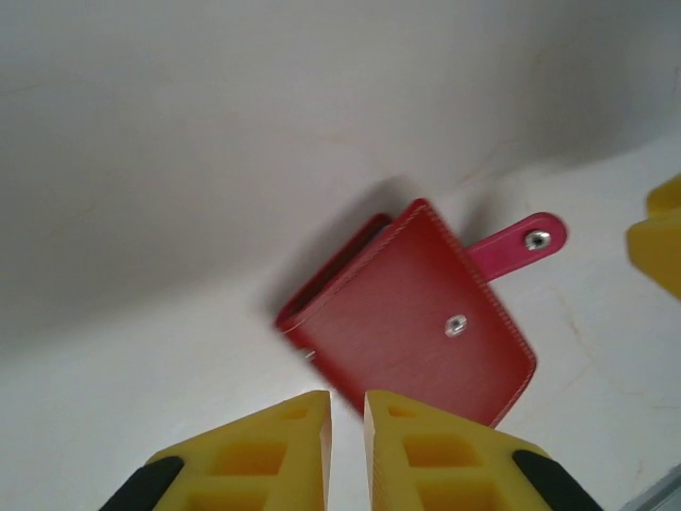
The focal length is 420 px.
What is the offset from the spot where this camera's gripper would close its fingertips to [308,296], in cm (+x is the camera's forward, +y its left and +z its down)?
(8.3, 1.5, -1.7)

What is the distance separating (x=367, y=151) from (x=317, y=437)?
5.45 inches

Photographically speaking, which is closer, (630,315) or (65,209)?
(65,209)

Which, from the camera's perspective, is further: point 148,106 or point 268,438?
point 148,106

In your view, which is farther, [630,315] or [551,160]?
[630,315]

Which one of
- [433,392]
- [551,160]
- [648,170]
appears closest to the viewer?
[433,392]

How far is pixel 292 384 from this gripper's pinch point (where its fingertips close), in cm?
8.9

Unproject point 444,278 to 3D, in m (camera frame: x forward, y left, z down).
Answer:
(0.177, -0.044, 0.010)

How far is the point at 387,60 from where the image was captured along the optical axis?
18.5 cm

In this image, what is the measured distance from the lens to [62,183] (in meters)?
0.146

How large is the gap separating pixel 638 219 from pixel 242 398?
0.790 ft

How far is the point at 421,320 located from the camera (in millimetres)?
175

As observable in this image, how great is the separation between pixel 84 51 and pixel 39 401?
12.5cm

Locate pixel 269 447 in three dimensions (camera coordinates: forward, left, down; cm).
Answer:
(7.1, 1.2, 3.3)

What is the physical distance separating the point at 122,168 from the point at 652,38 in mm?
290

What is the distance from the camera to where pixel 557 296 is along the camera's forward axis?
225 mm

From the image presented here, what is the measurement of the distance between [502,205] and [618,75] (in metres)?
0.109

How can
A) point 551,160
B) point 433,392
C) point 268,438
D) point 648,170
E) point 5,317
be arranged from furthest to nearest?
1. point 648,170
2. point 551,160
3. point 433,392
4. point 5,317
5. point 268,438

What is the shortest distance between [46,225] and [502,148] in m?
0.199

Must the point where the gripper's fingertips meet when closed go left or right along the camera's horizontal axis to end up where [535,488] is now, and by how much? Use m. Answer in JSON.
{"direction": "right", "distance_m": 0.024}

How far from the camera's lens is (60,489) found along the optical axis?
5.89 inches

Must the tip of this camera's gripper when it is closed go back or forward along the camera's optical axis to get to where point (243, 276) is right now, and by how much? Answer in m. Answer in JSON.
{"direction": "forward", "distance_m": 0.075}

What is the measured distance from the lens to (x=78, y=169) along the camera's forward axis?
14.7 cm

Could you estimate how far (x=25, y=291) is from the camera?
0.471 ft

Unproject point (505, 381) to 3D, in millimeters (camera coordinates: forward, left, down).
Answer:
(192, -76, 59)

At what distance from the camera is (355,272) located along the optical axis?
16.4cm

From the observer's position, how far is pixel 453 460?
0.070 metres
